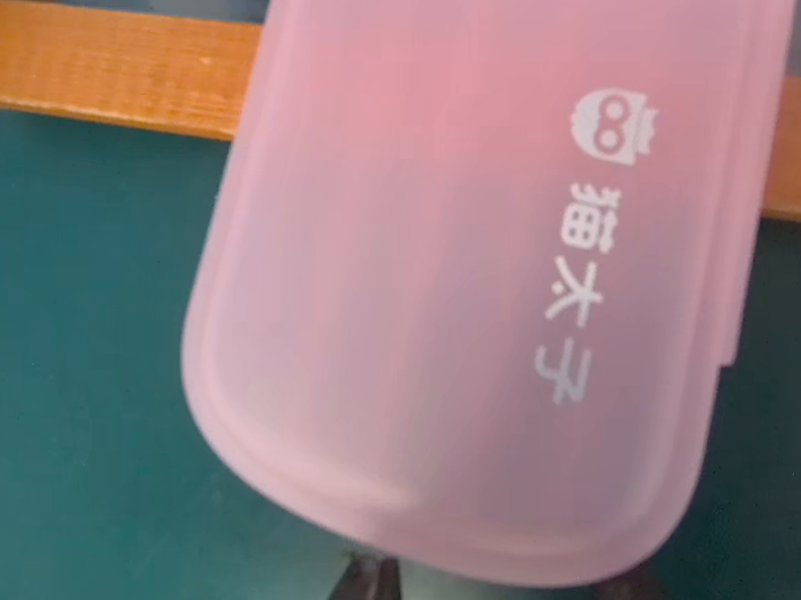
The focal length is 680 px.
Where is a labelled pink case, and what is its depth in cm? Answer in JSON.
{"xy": [474, 279], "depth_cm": 8.9}
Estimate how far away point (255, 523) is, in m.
0.135
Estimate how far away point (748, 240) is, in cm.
8.8
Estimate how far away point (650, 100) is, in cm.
9.0
